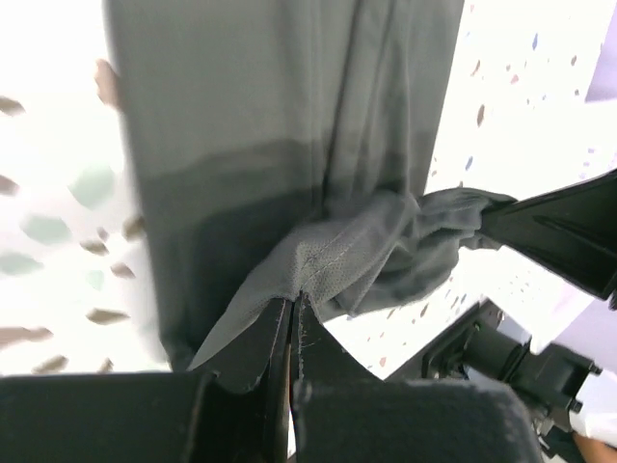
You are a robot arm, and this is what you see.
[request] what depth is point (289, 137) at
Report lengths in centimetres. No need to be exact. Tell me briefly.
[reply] It's 21 centimetres away.
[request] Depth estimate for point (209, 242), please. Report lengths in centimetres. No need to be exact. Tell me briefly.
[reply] About 20 centimetres.
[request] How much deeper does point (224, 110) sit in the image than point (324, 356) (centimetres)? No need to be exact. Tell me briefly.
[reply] Around 10 centimetres, I think.
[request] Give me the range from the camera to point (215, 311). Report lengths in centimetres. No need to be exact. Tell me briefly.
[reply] Roughly 22 centimetres.
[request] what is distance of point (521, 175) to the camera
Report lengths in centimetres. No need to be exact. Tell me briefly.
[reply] About 46 centimetres from the camera.
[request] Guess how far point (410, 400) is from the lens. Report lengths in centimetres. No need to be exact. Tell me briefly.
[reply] Looks like 3 centimetres.
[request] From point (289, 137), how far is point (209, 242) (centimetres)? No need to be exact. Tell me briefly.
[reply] About 7 centimetres.
